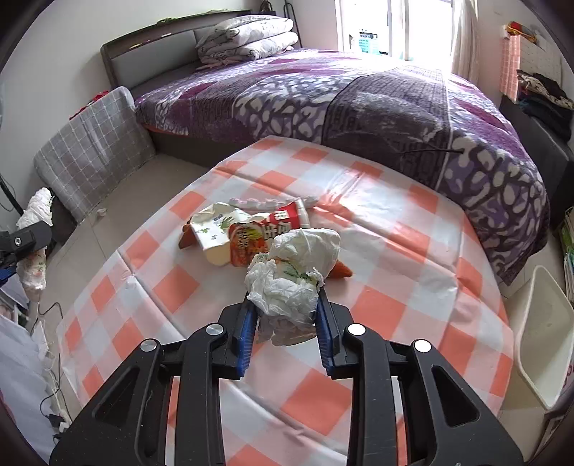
Input: which one closer to camera, the surface at (245, 160) or the surface at (380, 344)?
Output: surface at (380, 344)
Input: How much distance lies between the surface at (245, 160) and the surface at (453, 158), point to point in m? Digits only.
Output: 0.403
Input: What's the camera-distance offset of the surface at (417, 186) beyond the surface at (231, 237) in m? Digits only.
Output: 0.120
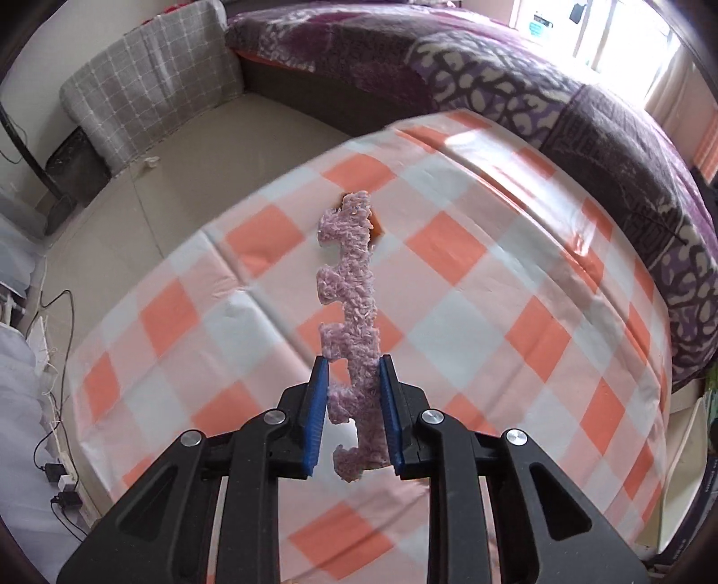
Input: which one closer to camera, the surface at (144, 454) or the surface at (426, 81)?
Output: surface at (144, 454)
Input: How much distance lies between the surface at (144, 454) and the surface at (426, 81), point to point in m? Digits only.
Output: 0.638
Input: What's the camera-distance offset of the surface at (338, 201) beyond the surface at (269, 426) in m? Digits only.
Output: 0.169
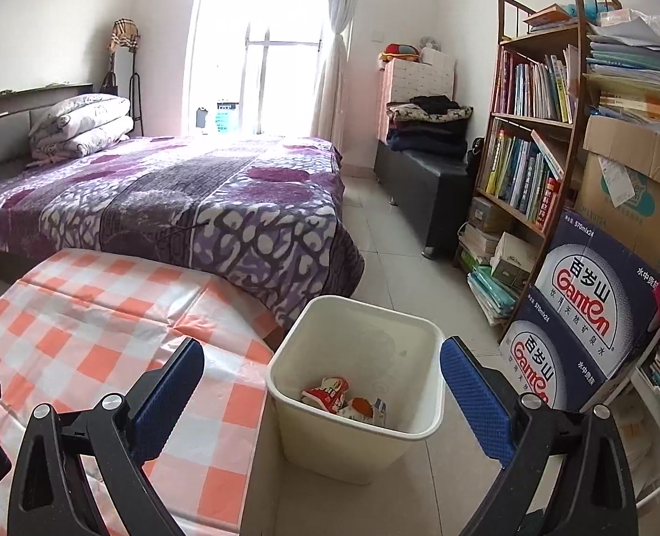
Input: which one closer to camera, the surface at (404, 483) or the surface at (411, 30)?
Output: surface at (404, 483)
Input: How much distance lies between the surface at (85, 192) and the surface at (365, 180), point to point in m? Digits only.
Output: 2.128
Input: What's the camera-distance offset of the surface at (197, 107) beyond the surface at (410, 419) in m? Digits only.
Output: 1.842
